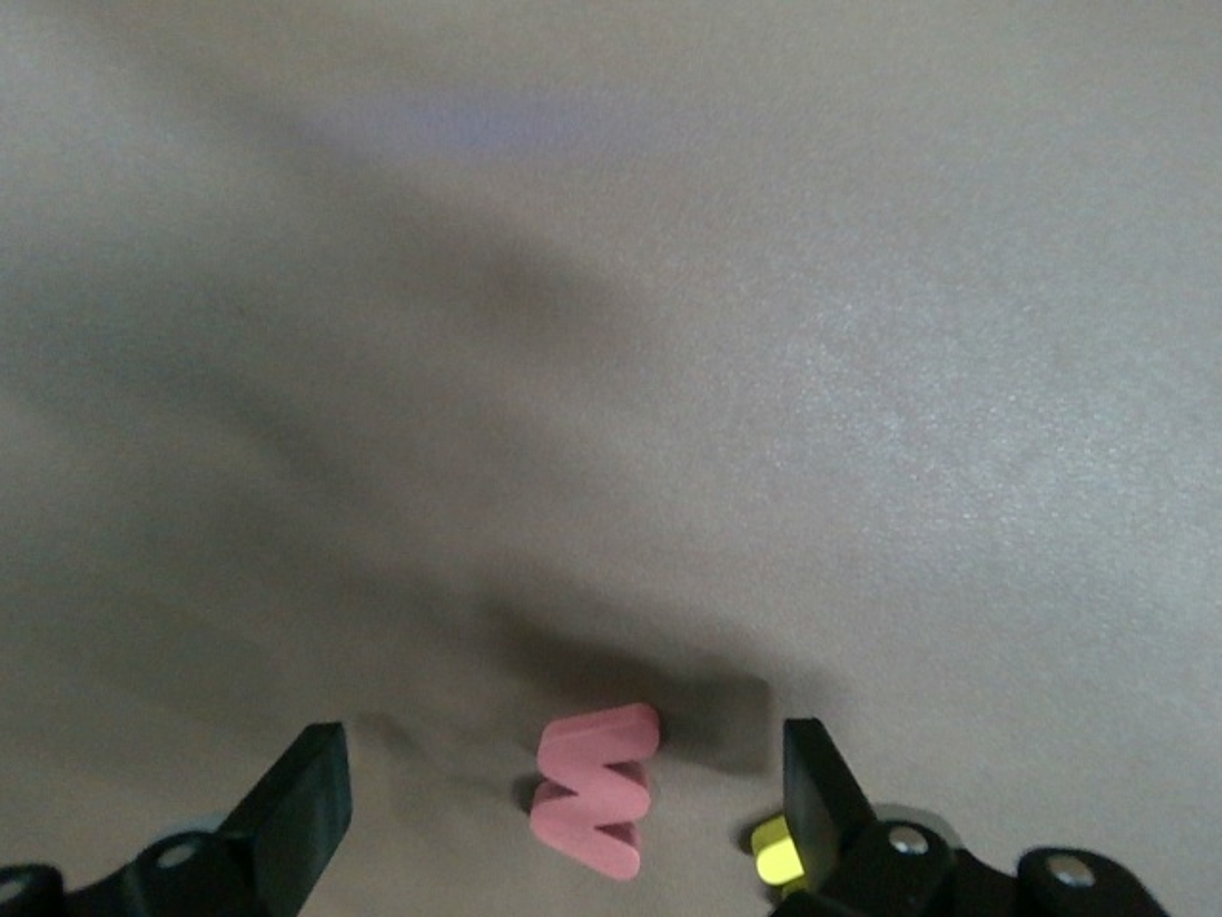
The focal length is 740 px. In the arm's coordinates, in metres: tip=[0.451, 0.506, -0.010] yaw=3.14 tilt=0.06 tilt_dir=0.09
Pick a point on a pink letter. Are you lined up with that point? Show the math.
Pink letter: at (596, 791)
Spot straight below the gripper: (566, 730)
Offset right in the image ≈ 0.008 m
Offset up in the image ≈ -0.006 m
Image right, in the arm's axes = (cos(yaw), sin(yaw)) = (cos(3.14), sin(3.14)) = (-1.000, 0.002)
Image up, in the arm's axes = (-sin(yaw), cos(yaw)) = (-0.002, -1.000)
Move = offset right * image right + offset up * image up = 0.008 * (-1.000, 0.002) + (-0.006) * (-0.002, -1.000) = (-0.008, 0.006) m
Target = tip + move = (0.451, 0.506) + (-0.008, 0.006) = (0.443, 0.512) m
Length of the move = sqrt((-0.008)^2 + 0.006^2) = 0.010 m
Lined up (within 0.02 m)? 0.010 < 0.02, so yes
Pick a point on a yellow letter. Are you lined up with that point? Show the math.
Yellow letter: at (772, 853)
Spot straight below the gripper: (566, 730)
Offset right in the image ≈ 0.044 m
Offset up in the image ≈ -0.021 m
Image right, in the arm's axes = (cos(yaw), sin(yaw)) = (cos(3.14), sin(3.14)) = (-1.000, 0.002)
Image up, in the arm's axes = (-sin(yaw), cos(yaw)) = (-0.002, -1.000)
Move = offset right * image right + offset up * image up = 0.044 * (-1.000, 0.002) + (-0.021) * (-0.002, -1.000) = (-0.044, 0.021) m
Target = tip + move = (0.451, 0.506) + (-0.044, 0.021) = (0.407, 0.527) m
Length of the move = sqrt((-0.044)^2 + 0.021^2) = 0.049 m
Lined up (within 0.02 m)? 0.049 >= 0.02, so no
